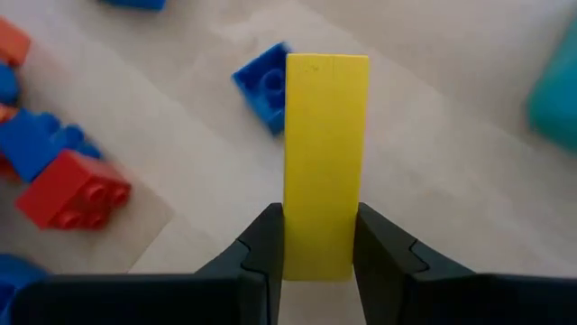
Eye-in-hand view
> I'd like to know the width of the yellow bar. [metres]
0.023 m
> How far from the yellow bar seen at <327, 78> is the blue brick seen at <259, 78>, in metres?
0.072 m
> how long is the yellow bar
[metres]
0.070 m
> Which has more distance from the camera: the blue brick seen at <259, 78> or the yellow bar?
The blue brick
